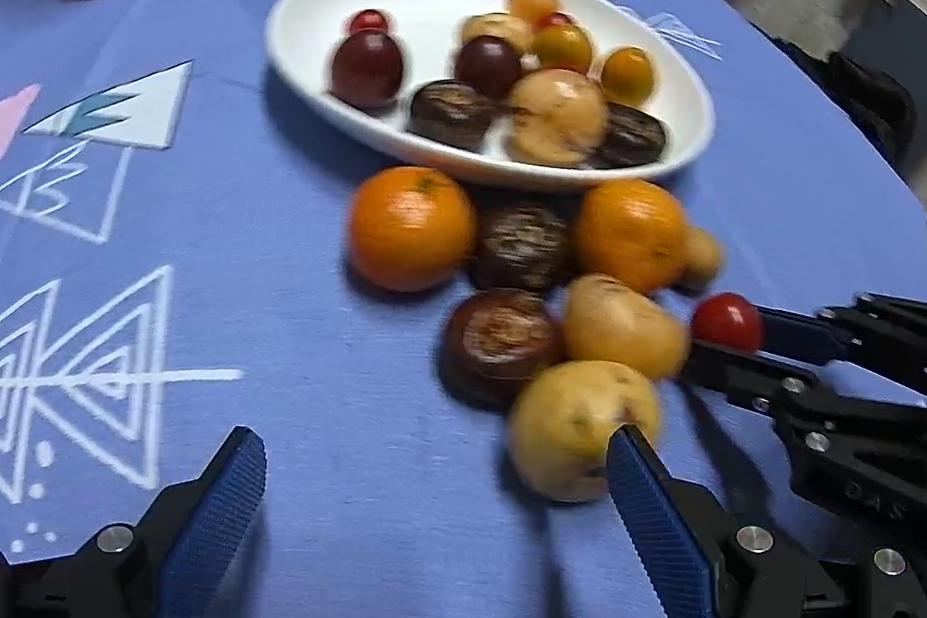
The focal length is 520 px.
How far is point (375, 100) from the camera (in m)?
0.233
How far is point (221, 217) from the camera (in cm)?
20.5
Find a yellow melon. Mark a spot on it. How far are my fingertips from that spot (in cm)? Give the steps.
Where the fingertips would meet: pixel (436, 430), depth ≈ 13.1 cm
Yellow melon: pixel (575, 424), depth ≈ 13.0 cm
Forward = object depth - fingertip depth = 13.0 - 13.1 = -0.1 cm
Right of the fingertips ≈ 3.6 cm
Down from the fingertips ≈ -0.1 cm
Total distance = sqrt(forward^2 + right^2 + down^2) = sqrt((-0.1)^2 + 3.6^2 + (-0.1)^2) = 3.6 cm
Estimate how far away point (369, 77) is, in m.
0.225
